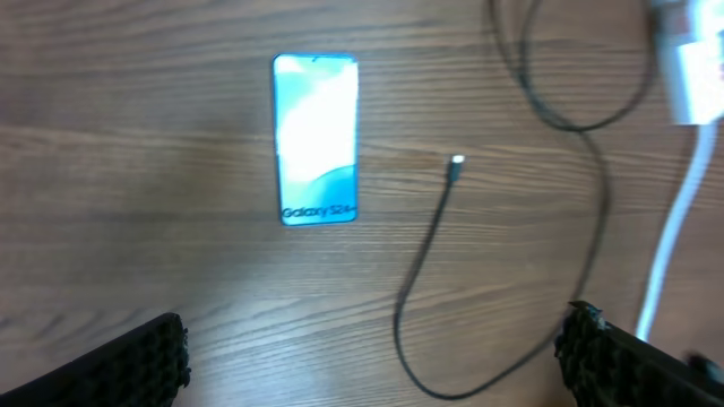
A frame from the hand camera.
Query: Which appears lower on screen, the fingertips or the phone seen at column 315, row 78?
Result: the fingertips
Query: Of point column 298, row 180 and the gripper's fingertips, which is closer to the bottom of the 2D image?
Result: the gripper's fingertips
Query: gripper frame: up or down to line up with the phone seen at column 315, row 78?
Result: up
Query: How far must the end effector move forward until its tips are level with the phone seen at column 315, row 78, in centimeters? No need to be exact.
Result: 28 centimeters
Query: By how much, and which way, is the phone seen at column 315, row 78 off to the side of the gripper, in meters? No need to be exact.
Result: left 0.04 meters
